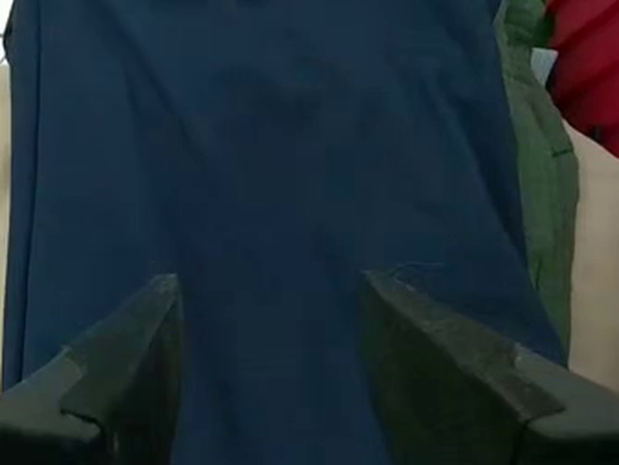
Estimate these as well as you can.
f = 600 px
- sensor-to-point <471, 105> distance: 8.9 inches
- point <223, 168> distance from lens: 8.3 inches
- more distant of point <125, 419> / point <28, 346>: Point <28, 346>
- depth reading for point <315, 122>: 8.6 inches
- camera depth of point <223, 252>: 8.2 inches
